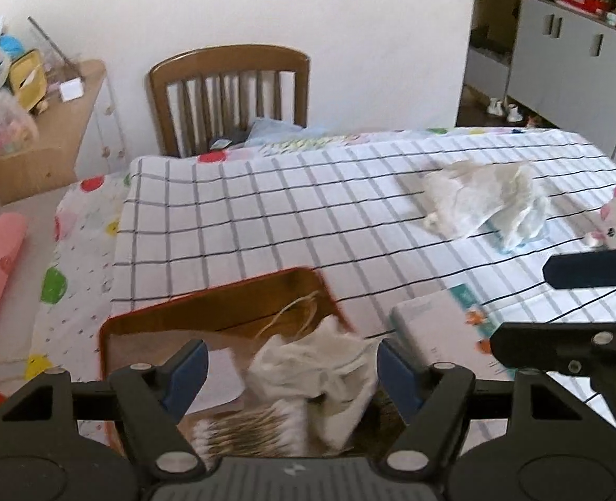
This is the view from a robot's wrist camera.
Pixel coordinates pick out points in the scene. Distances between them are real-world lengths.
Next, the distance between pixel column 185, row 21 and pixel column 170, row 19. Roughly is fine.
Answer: 2 inches
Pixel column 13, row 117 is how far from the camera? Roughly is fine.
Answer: 21 inches
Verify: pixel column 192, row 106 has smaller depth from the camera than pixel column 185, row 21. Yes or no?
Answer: no
